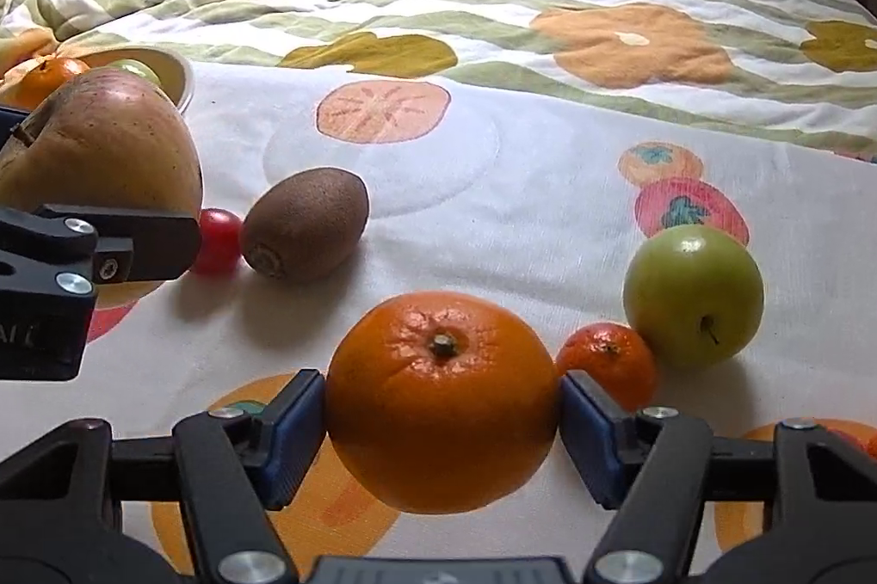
Query: To get to the green apple in this view, which way must the kiwi slide, left or right?
a) left
b) right
Result: b
Query: Pretend the robot grabs the cherry tomato at (218, 238) and brings it to the green apple. Does the gripper carry it left or right in the frame?
a) left
b) right
Result: b
Query: Robot gripper fingers open to 0.079 metres: is the kiwi narrow enough to fit between them?
a) Yes
b) No
Result: a
